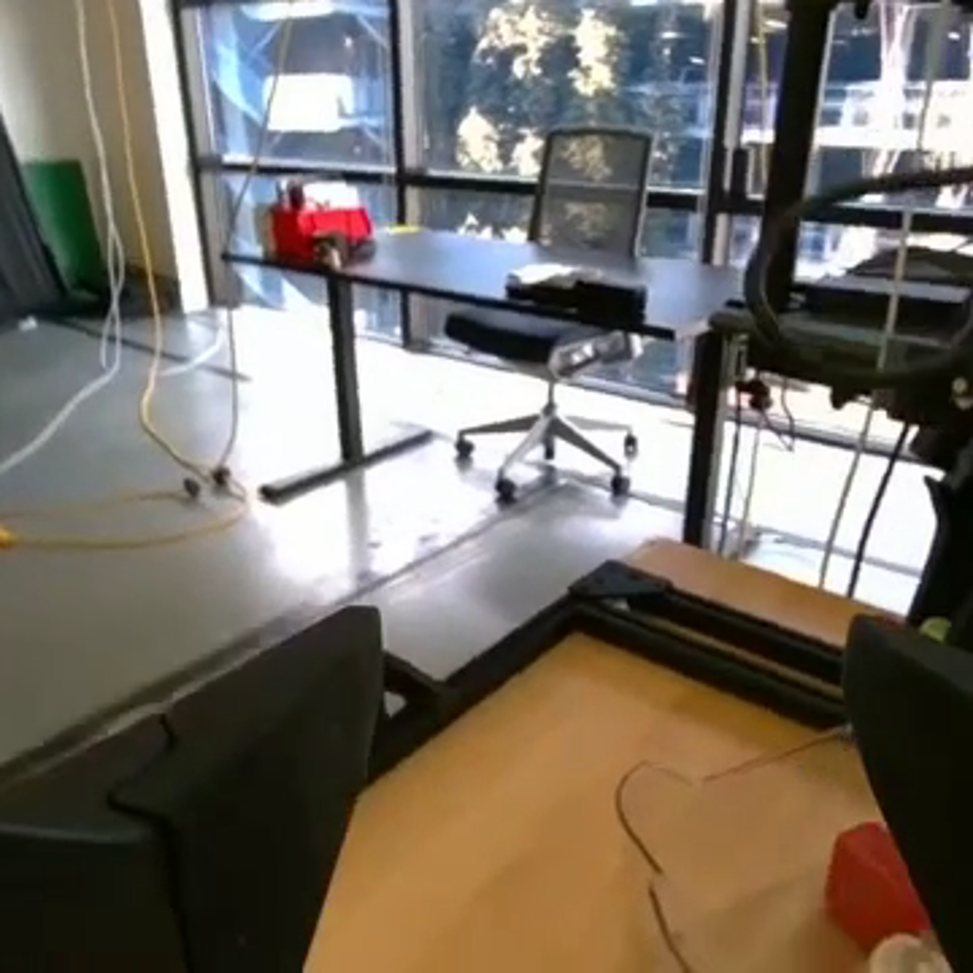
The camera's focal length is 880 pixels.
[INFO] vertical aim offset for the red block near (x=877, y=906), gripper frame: 26.5cm down
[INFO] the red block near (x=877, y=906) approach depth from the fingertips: 22.1cm
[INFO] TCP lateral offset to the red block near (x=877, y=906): 15.3cm right
